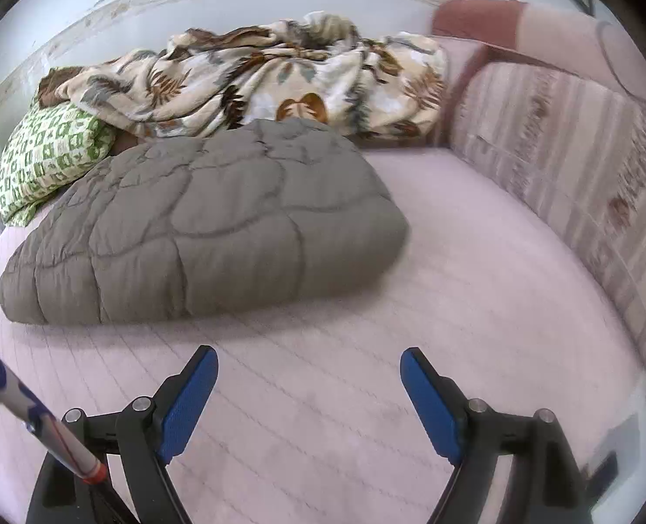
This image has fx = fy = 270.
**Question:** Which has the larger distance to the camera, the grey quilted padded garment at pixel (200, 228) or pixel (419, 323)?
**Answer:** pixel (419, 323)

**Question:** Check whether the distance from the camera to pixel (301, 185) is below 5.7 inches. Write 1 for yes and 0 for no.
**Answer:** 0

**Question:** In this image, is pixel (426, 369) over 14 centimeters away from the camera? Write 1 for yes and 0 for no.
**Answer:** 0

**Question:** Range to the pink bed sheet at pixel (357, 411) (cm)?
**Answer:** 18.3 centimeters

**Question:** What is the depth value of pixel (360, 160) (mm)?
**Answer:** 276 millimeters

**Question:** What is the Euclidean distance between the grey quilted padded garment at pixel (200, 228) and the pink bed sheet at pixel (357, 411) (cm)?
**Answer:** 19.3 centimeters

